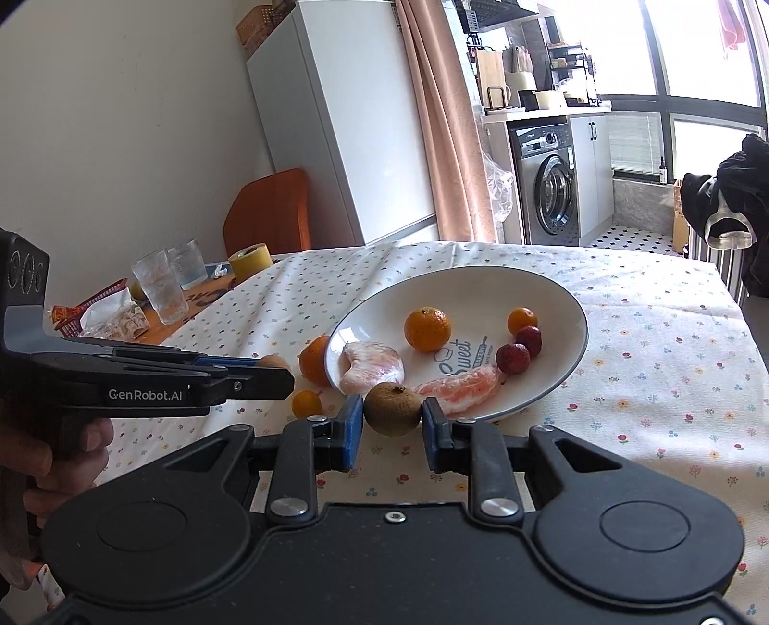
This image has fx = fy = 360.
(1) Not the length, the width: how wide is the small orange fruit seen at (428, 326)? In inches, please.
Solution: 1.5 inches wide.
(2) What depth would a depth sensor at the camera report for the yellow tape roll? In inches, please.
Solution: Looks like 24.2 inches.
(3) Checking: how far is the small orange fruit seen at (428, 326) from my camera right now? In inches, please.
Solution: 11.6 inches or so.
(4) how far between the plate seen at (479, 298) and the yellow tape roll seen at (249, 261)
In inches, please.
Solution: About 17.8 inches, straight-line.
